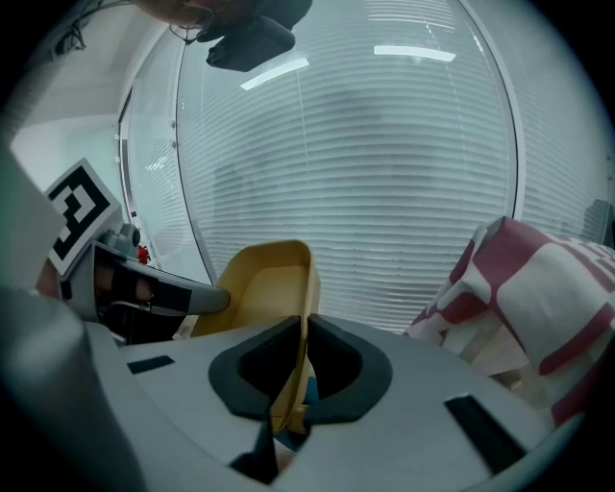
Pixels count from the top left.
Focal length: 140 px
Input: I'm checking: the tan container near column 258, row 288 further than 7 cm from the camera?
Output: Yes
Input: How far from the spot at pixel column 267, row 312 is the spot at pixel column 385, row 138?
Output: Approximately 35.9 cm
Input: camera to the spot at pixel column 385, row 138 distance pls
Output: Approximately 23.3 cm
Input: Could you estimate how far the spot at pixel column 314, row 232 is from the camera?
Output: Approximately 36.9 cm
